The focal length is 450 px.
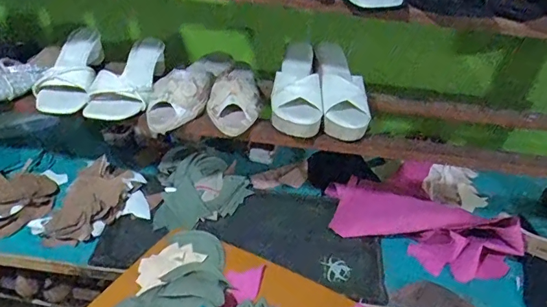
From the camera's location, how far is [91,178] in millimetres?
970

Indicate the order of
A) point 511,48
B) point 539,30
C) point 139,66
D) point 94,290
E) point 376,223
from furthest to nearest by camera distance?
point 94,290 > point 376,223 > point 139,66 > point 511,48 > point 539,30

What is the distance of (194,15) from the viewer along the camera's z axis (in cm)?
104.0

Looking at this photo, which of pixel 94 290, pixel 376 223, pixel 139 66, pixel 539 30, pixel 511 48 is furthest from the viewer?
pixel 94 290

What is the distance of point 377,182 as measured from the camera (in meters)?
1.059

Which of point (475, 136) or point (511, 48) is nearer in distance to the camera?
point (511, 48)

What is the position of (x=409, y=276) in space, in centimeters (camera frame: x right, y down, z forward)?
(26.5, 24.0, 88.1)

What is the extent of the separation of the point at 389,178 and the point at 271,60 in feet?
1.270

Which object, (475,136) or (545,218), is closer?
(475,136)

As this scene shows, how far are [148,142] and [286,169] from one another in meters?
0.342

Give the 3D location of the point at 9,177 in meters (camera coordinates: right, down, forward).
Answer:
(-0.581, 0.052, 0.999)

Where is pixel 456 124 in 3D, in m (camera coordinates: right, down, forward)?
(0.376, -0.061, 0.933)

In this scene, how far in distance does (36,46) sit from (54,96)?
452 millimetres

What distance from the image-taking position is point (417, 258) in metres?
0.924

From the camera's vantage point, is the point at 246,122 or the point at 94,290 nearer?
the point at 246,122

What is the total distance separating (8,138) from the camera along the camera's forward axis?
1.087m

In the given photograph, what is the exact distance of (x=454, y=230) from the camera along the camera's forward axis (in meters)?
0.880

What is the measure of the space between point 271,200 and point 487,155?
47.6 centimetres

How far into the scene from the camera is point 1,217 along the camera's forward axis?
89.5cm

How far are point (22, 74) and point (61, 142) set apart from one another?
0.332 metres

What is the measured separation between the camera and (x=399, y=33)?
818mm

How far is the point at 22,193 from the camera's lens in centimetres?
96.1

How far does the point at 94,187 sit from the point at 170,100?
0.316 m
